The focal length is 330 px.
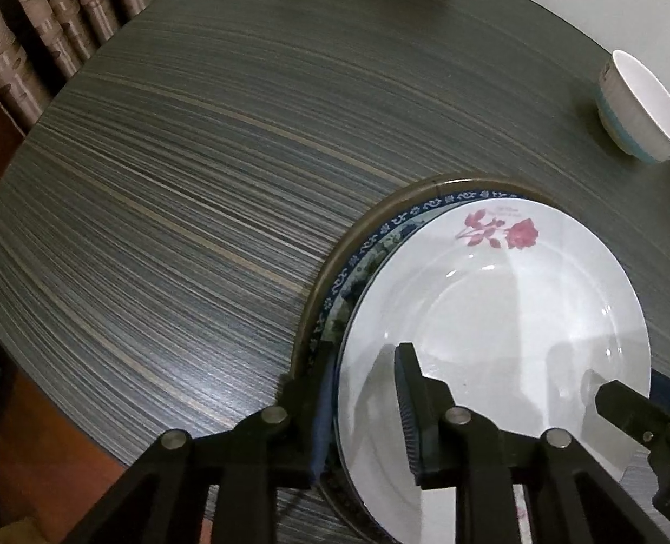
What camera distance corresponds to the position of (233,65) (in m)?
0.18

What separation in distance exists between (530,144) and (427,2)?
175 millimetres

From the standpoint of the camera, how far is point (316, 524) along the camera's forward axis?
122mm

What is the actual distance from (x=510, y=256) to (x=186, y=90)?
21.5 cm

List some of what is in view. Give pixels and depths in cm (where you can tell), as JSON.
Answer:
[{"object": "grey table", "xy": [181, 148], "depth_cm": 16.6}, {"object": "white rose plate", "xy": [506, 322], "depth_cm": 14.1}, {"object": "blue-patterned plate", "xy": [370, 245]}, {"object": "blue-banded bowl", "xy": [641, 111]}]

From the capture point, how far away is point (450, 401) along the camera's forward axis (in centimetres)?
8.1

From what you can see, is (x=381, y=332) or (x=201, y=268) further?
(x=201, y=268)

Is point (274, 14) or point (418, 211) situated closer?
point (418, 211)

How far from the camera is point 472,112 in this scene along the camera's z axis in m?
0.19

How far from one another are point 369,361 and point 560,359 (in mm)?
108

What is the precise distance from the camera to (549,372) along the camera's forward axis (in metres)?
0.14

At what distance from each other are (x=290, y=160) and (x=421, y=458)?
150 mm

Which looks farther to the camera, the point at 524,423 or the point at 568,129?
the point at 568,129

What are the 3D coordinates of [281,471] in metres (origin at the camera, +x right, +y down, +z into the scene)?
(-0.013, 0.045, 0.065)

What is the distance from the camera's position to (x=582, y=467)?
4.8 centimetres

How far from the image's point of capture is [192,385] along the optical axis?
13.7 cm

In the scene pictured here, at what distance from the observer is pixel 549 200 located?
6.72 inches

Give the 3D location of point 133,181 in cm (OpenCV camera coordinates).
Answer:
(-11.6, -5.0, 15.9)
